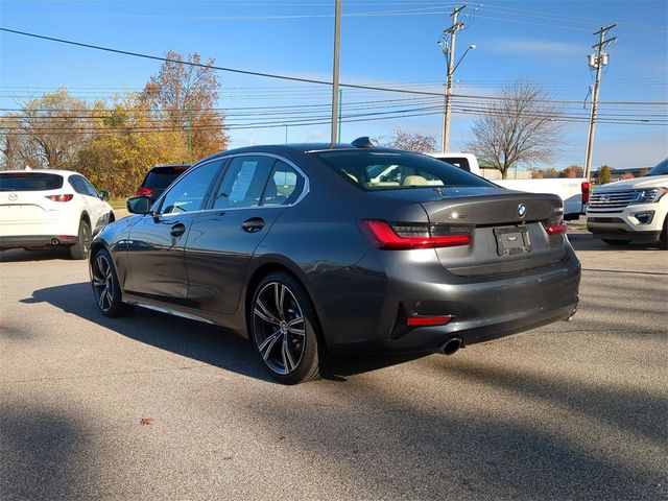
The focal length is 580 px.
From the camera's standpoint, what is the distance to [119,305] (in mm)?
5973

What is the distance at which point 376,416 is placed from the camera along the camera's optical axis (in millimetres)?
3352

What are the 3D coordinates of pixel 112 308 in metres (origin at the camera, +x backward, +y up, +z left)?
(-6.00, -0.60, 2.31)

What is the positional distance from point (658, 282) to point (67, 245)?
31.8 feet

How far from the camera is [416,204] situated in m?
3.33

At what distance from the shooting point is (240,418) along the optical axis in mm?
3395

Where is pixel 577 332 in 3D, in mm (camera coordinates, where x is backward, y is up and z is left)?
(-5066, -721, -2144)

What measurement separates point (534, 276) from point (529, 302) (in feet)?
0.58

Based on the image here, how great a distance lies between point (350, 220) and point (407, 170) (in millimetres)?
1003

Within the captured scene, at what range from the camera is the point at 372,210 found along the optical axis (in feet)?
11.2

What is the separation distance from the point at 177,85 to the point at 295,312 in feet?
190

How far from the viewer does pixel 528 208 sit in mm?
3701

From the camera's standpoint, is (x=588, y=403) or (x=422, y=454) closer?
(x=422, y=454)

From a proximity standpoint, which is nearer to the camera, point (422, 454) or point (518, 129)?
point (422, 454)

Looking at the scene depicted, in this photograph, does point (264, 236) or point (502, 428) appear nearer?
point (502, 428)

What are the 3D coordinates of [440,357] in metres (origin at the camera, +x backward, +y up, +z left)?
(-4.43, -0.82, -0.82)

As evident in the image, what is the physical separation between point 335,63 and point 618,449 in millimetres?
17112

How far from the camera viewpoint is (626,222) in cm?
1023

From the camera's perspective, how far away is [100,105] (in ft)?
164

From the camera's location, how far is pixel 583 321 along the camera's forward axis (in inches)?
214

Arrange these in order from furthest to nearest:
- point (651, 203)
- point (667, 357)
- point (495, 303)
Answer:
1. point (651, 203)
2. point (667, 357)
3. point (495, 303)

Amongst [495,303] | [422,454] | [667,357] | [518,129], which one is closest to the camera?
[422,454]

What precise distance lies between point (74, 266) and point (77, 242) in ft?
2.13
